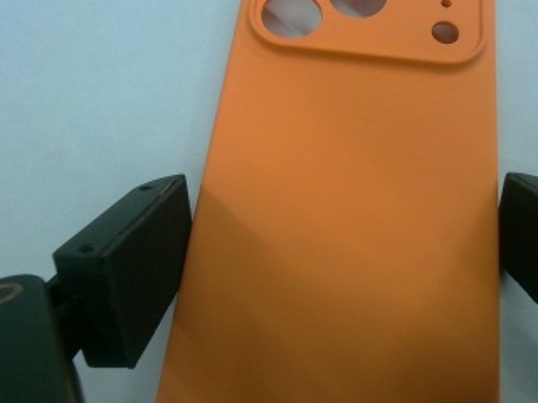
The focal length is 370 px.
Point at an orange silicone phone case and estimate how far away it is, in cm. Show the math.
Position in the image: (338, 299)
Opposite edges: (199, 201), (496, 201)
Apparent span = 496 - 199 = 297 px
Actual span ≈ 6.8 cm
Depth = focal length * actual span / apparent span = 370 * 6.8 / 297 = 8.5 cm
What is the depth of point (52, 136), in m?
0.10
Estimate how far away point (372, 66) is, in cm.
9.1
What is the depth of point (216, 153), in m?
0.09
